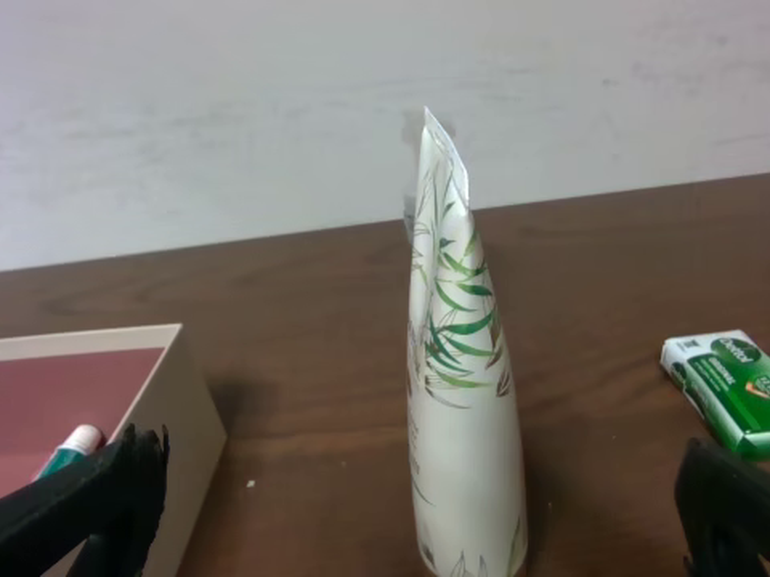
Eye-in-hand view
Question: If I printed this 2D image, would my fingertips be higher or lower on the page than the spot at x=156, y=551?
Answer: higher

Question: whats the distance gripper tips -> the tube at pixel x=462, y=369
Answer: 0.075 m

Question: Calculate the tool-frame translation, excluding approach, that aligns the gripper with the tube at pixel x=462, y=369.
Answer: right by 0.014 m, then down by 0.023 m

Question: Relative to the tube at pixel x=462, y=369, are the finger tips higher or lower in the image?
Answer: lower

